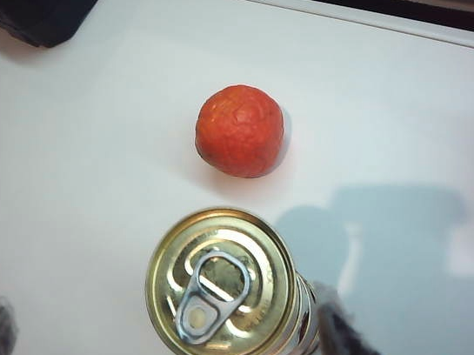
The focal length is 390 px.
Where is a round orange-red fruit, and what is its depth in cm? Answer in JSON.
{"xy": [239, 125], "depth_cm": 29.2}
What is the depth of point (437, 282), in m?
0.27
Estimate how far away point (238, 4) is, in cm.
42.8
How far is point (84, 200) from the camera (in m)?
0.41
